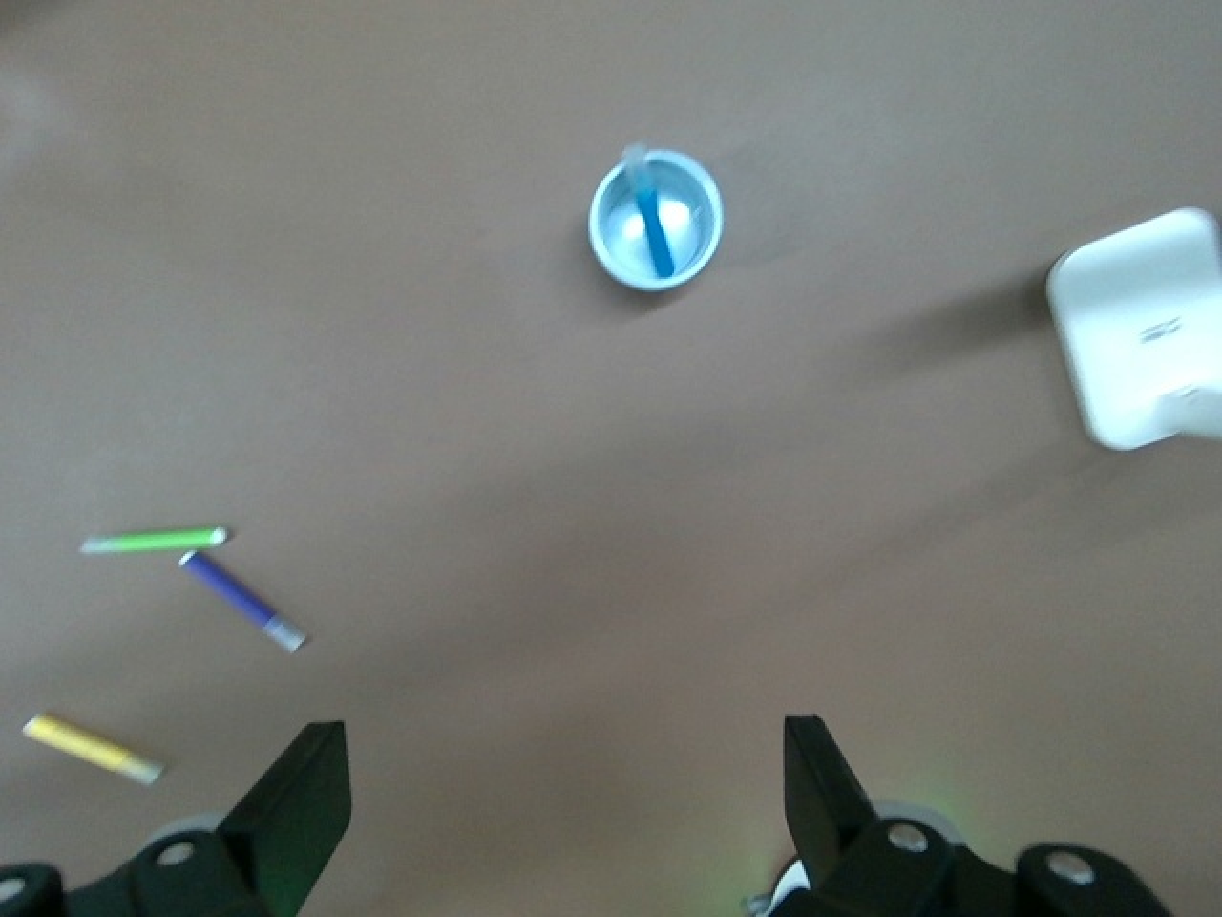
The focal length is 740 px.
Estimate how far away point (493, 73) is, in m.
0.584
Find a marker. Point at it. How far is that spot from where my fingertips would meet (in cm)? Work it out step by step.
Where the fingertips would meet: at (566, 730), depth ≈ 16.4 cm
Marker: at (210, 572), depth ≈ 67.6 cm
Ahead = object depth - fingertip depth = 67.6 - 16.4 = 51.2 cm
Right of the fingertips ≈ -36.2 cm
Down from the fingertips ≈ 4.2 cm
Total distance = √(ahead² + right² + down²) = √(51.2² + (-36.2)² + 4.2²) = 62.8 cm
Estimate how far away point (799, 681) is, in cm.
67.3
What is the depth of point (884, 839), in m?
0.104
